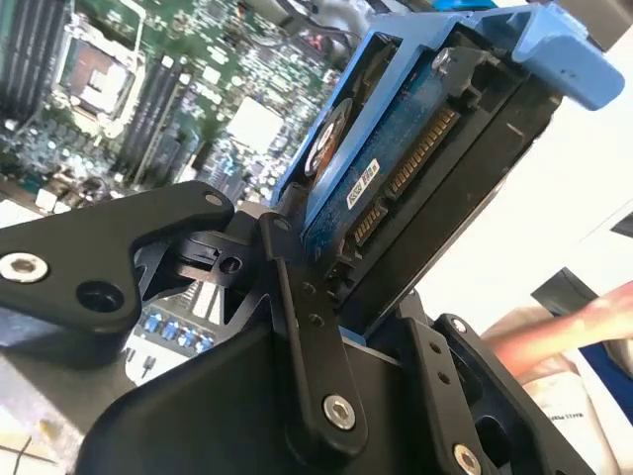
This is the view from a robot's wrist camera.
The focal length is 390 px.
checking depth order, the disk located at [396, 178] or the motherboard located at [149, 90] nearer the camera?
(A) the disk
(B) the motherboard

A

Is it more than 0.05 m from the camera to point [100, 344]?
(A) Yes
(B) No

A

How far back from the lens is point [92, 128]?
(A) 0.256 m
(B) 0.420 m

B

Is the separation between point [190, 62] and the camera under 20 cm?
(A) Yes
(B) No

B

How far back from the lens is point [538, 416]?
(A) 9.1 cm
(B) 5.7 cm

A

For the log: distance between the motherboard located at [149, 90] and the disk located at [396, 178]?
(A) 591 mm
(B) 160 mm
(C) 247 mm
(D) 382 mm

D

